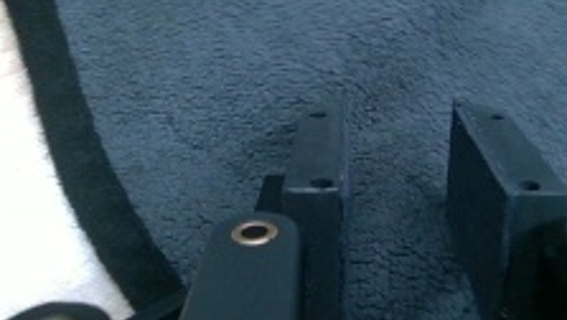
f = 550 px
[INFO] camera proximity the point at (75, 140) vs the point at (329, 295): point at (329, 295)
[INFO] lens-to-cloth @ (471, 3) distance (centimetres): 13.4
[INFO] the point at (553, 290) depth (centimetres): 7.0
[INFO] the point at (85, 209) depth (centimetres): 11.4
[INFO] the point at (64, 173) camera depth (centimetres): 11.7
